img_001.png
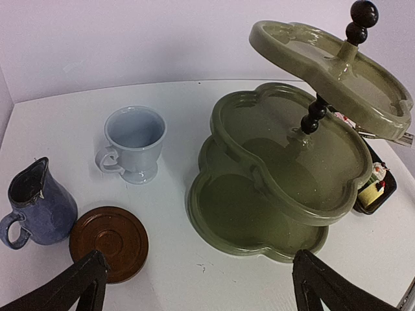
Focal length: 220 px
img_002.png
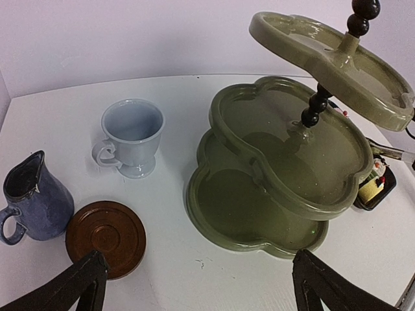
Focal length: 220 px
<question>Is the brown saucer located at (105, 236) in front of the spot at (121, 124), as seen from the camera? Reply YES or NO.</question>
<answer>YES.</answer>
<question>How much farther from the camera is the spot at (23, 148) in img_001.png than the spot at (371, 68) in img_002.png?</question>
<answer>0.126 m.</answer>
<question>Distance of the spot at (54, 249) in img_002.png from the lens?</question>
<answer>Approximately 0.230 m.</answer>
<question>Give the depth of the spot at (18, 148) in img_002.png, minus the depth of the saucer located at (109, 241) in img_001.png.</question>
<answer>0.051 m.</answer>
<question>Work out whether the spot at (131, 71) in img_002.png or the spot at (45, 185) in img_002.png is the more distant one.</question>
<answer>The spot at (131, 71) in img_002.png.</answer>
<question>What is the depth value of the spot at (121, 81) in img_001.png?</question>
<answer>Approximately 0.509 m.</answer>
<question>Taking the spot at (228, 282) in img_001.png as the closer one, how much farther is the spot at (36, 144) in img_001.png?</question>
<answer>Approximately 0.080 m.</answer>
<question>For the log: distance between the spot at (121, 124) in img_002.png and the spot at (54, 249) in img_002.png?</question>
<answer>Approximately 0.205 m.</answer>
